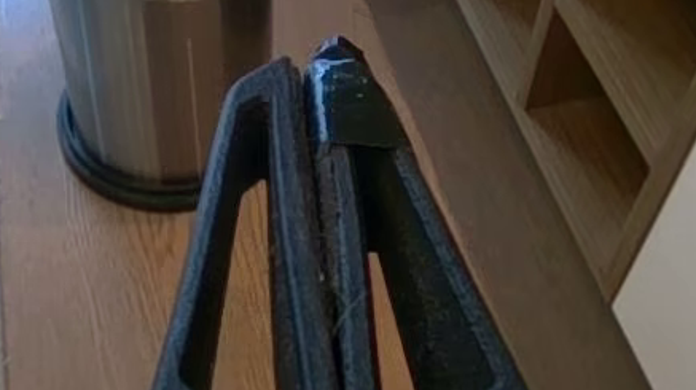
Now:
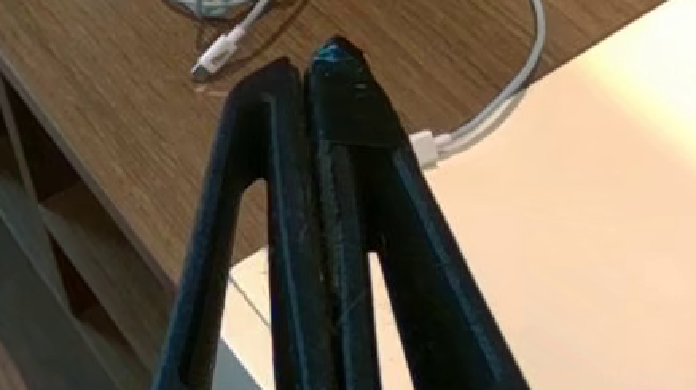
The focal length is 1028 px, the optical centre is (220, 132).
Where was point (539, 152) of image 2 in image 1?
out of view
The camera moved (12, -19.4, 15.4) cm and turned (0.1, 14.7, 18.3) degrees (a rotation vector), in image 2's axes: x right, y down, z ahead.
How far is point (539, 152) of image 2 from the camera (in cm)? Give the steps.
Match in image 1: out of view, so can't triangulate
Estimated depth ≈ 46.7 cm
